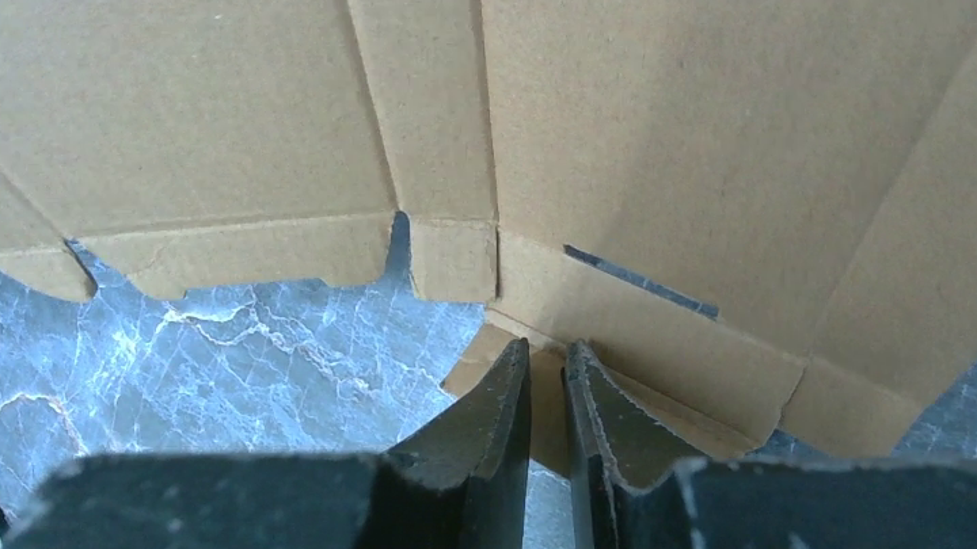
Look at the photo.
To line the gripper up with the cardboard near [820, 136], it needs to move 45 millimetres to the right.
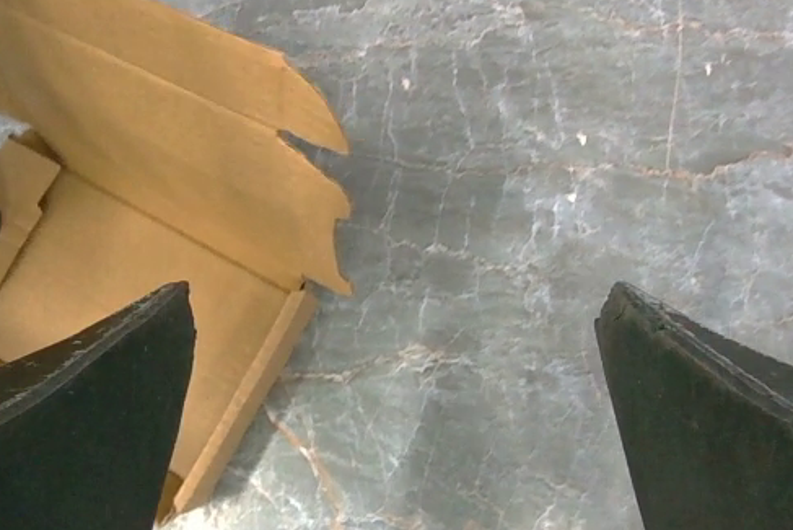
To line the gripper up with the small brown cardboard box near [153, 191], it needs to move 86 millimetres to the left.
